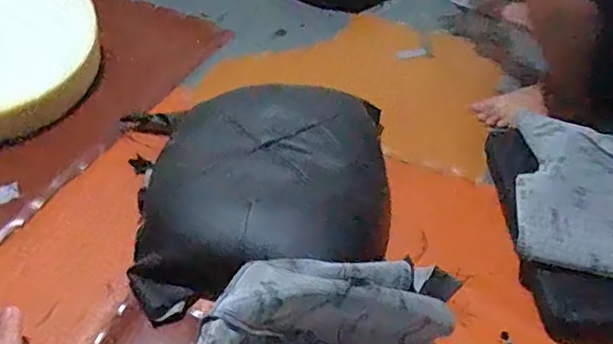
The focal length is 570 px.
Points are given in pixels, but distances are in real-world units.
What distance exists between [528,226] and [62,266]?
2.337 ft

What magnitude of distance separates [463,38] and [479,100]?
0.31 m

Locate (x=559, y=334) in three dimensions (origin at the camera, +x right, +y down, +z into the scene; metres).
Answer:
(0.373, 0.240, 0.842)

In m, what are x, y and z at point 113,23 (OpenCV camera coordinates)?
(-0.438, -0.338, 1.299)

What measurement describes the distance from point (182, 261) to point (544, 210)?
1.820 feet

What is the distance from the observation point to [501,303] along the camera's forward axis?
0.87 meters

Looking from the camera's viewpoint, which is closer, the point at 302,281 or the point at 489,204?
the point at 302,281

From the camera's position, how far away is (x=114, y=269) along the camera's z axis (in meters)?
0.87

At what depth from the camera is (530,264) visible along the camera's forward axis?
863 millimetres

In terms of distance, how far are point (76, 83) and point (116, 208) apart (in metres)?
0.33

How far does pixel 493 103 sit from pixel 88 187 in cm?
80.1

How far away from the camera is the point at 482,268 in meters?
0.91

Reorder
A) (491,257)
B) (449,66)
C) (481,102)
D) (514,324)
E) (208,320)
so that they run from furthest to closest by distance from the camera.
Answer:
(449,66) > (481,102) > (491,257) > (514,324) > (208,320)

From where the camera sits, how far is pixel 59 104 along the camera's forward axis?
3.628 ft

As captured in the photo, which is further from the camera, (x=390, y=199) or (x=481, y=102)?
(x=481, y=102)

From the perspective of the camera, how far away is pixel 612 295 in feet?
2.69

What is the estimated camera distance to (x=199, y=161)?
93.1 centimetres

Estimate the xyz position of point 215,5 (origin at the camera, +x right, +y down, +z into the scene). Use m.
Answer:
(-0.275, -0.501, 1.718)

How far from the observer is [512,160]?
1.01 metres

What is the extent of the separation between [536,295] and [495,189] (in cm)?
22.7

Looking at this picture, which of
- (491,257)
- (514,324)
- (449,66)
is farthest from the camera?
(449,66)

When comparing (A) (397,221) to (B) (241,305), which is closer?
(B) (241,305)

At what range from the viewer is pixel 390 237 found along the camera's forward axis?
3.100 feet
